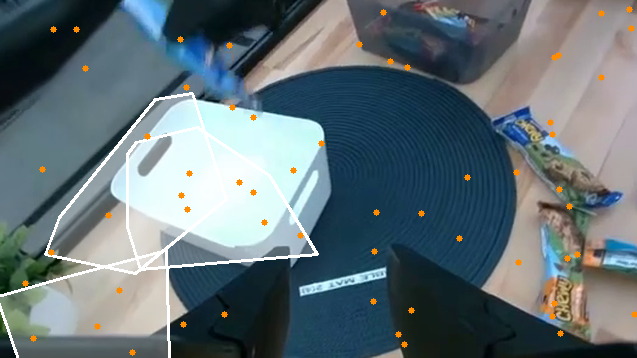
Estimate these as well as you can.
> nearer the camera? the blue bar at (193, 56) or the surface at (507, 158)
Going with the blue bar at (193, 56).
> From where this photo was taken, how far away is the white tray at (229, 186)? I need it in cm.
It's 44.8cm away.
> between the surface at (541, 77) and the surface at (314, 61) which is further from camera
The surface at (314, 61), by depth.
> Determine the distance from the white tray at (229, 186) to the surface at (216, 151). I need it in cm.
About 5.3cm, straight-line.
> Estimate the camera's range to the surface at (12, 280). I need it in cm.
The depth is 30.5cm.
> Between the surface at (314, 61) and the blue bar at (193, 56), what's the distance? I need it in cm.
Approximately 35.8cm.
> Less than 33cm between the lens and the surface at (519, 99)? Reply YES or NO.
NO
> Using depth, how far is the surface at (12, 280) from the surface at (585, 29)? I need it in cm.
Around 65.2cm.
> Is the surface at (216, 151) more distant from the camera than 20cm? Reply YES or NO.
YES
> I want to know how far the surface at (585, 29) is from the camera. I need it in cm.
48.9cm or so.
